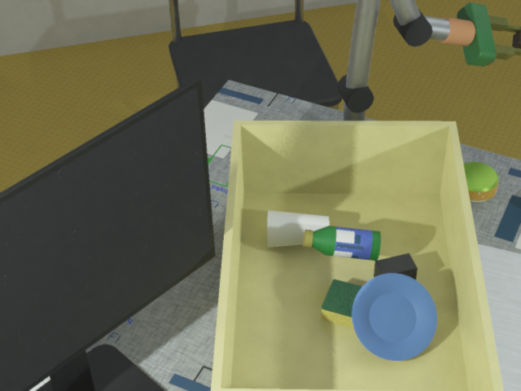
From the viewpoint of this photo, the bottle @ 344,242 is 165 cm away.
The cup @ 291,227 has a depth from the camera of 173 cm.
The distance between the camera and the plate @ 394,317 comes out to 160 cm.
